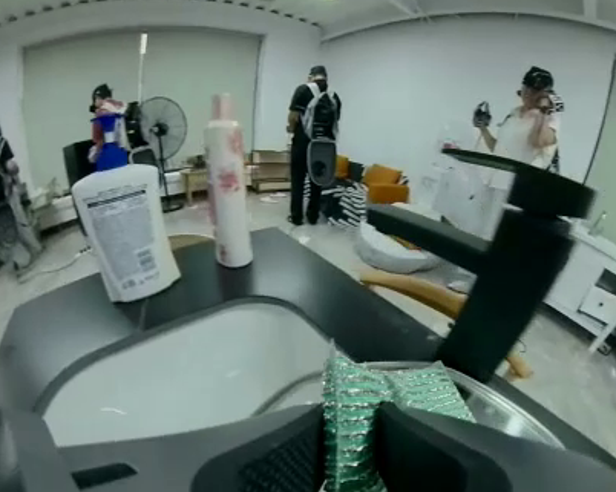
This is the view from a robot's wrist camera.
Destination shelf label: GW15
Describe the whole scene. A gripper holds a shiny green, textured item over a white sink set in a dark countertop, with a black faucet on the right and two bottles behind the basin. Beyond the counter is a bright room with several people standing around, a large fan, and some orange furniture.
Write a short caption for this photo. Gripper holding green item over a sink
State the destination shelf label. The destination shelf label is GW15.
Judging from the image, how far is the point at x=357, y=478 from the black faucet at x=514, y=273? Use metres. around 0.137 meters
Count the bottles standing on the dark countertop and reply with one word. Two
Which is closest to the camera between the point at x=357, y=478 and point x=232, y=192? the point at x=357, y=478
